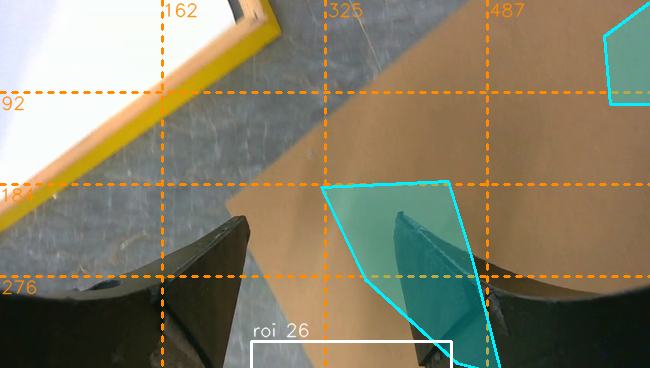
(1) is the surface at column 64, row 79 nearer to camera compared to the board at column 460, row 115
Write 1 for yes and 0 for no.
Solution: 0
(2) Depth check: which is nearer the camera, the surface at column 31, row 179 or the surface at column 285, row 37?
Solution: the surface at column 285, row 37
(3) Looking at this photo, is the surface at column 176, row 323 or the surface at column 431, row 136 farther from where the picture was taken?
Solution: the surface at column 431, row 136
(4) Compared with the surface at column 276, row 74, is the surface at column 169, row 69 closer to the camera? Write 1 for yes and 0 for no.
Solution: 0
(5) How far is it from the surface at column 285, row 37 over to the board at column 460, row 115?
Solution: 13.6 cm
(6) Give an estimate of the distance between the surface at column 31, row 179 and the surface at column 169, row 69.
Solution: 17.7 cm
